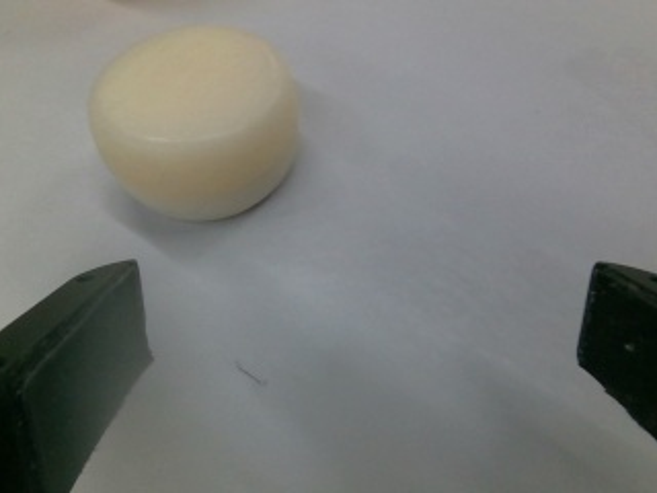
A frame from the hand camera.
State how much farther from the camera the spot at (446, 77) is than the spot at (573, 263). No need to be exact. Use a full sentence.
The additional distance from the camera to the spot at (446, 77), beyond the spot at (573, 263), is 48 mm.

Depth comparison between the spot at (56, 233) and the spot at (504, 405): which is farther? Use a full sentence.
Given the spot at (56, 233) and the spot at (504, 405), the farther one from the lens is the spot at (56, 233).

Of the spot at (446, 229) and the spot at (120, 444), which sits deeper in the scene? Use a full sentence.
Between the spot at (446, 229) and the spot at (120, 444), the more distant from the lens is the spot at (446, 229).

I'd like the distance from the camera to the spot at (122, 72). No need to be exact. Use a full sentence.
The camera's distance to the spot at (122, 72) comes out to 143 mm.

